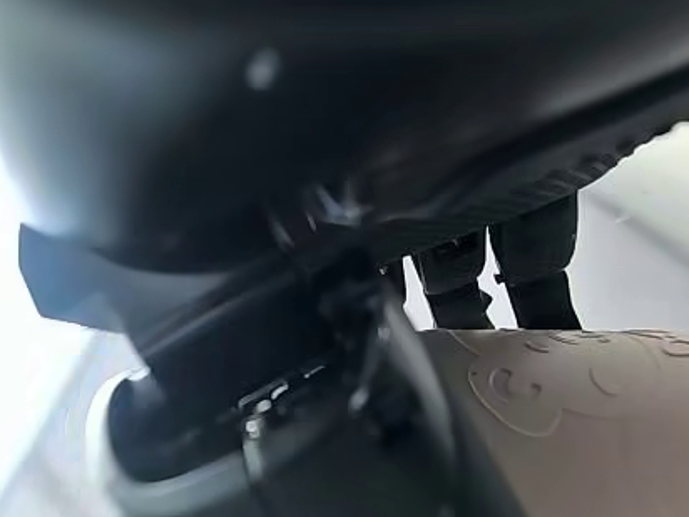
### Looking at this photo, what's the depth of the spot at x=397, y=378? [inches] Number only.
2.5

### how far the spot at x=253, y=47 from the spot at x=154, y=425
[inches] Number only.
1.9

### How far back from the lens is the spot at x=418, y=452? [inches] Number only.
2.4

